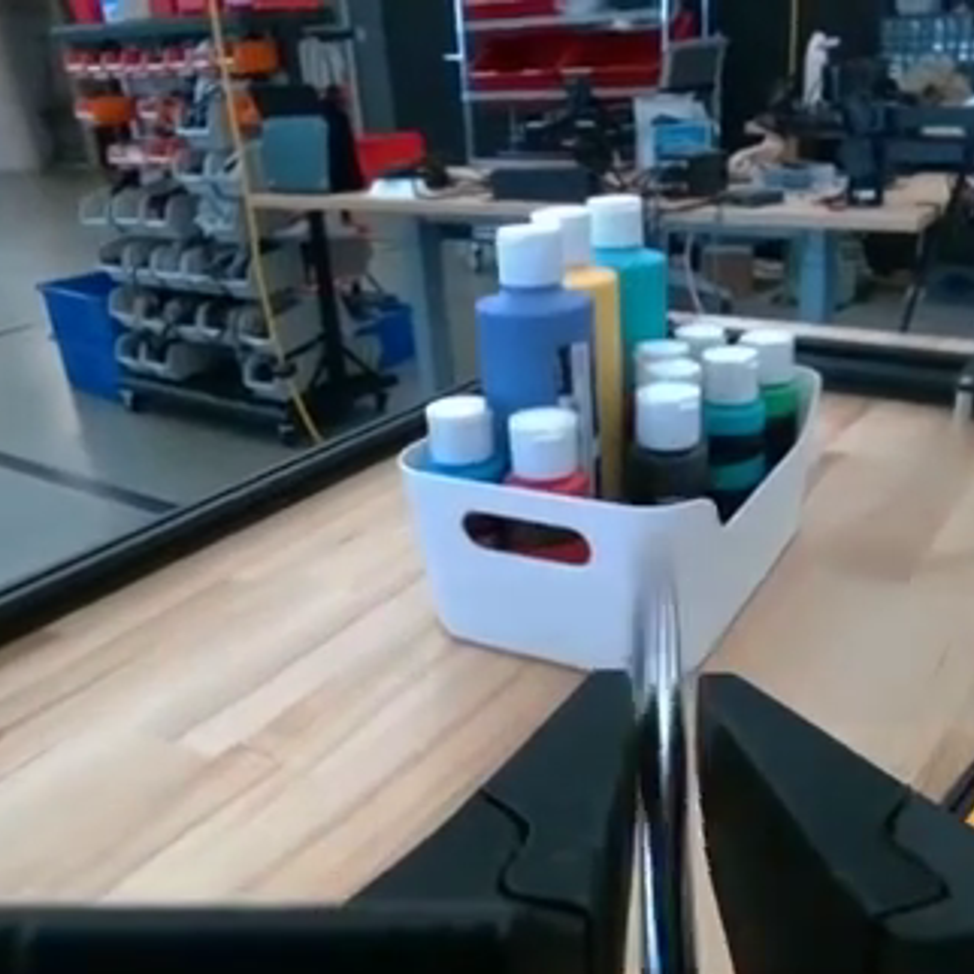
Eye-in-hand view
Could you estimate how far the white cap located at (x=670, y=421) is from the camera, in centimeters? 40.0 centimeters
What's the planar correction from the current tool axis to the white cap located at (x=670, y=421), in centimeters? right 2.5 centimeters, then down 3.1 centimeters
